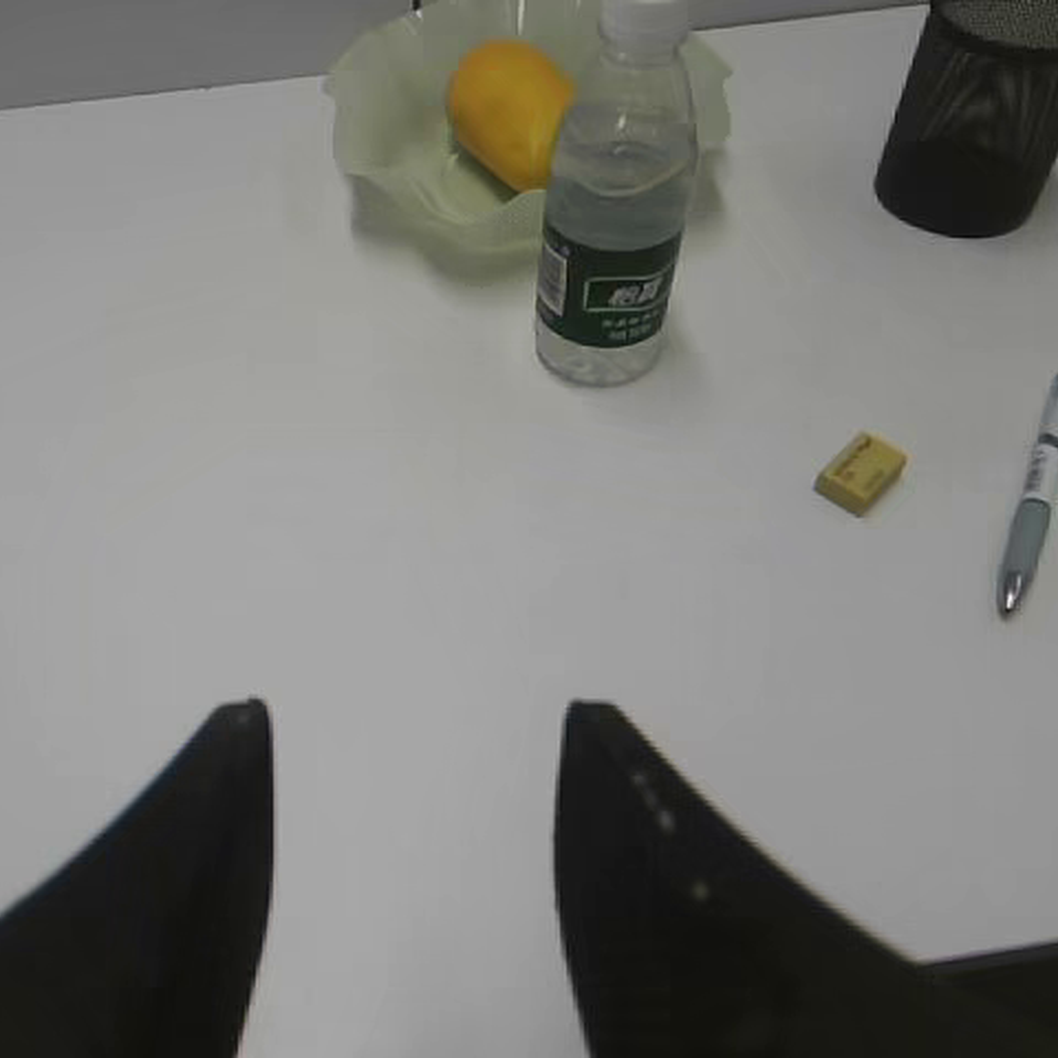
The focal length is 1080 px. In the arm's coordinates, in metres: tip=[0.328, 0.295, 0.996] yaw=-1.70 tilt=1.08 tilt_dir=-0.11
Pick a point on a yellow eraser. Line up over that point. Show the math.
Yellow eraser: pixel (869, 463)
Going straight down, the gripper lands: below the picture
Error right in the picture ≈ 0.186 m
Error up in the picture ≈ 0.251 m
Picture right, in the arm's axes = (cos(yaw), sin(yaw)) = (cos(-1.70), sin(-1.70)) = (-0.129, -0.992)
Picture up, in the arm's axes = (-sin(yaw), cos(yaw)) = (0.992, -0.129)
Move = error right × picture right + error up × picture up = 0.186 × (-0.129, -0.992) + 0.251 × (0.992, -0.129) = (0.225, -0.217) m
Target = tip + move = (0.328, 0.295) + (0.225, -0.217) = (0.553, 0.078) m
Distance to move = √(0.225² + (-0.217)²) = 0.313 m
Lined up already (within 0.02 m)? 0.313 ≥ 0.02, so no
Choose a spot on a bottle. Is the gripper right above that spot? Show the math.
Bottle: pixel (624, 148)
Going straight down, the gripper lands: below the picture
Error right in the picture ≈ 0.082 m
Error up in the picture ≈ 0.319 m
Picture right, in the arm's axes = (cos(yaw), sin(yaw)) = (cos(-1.70), sin(-1.70)) = (-0.129, -0.992)
Picture up, in the arm's axes = (-sin(yaw), cos(yaw)) = (0.992, -0.129)
Move = error right × picture right + error up × picture up = 0.082 × (-0.129, -0.992) + 0.319 × (0.992, -0.129) = (0.306, -0.122) m
Target = tip + move = (0.328, 0.295) + (0.306, -0.122) = (0.634, 0.173) m
Distance to move = √(0.306² + (-0.122)²) = 0.329 m
Lined up (within 0.02 m)? 0.329 ≥ 0.02, so no
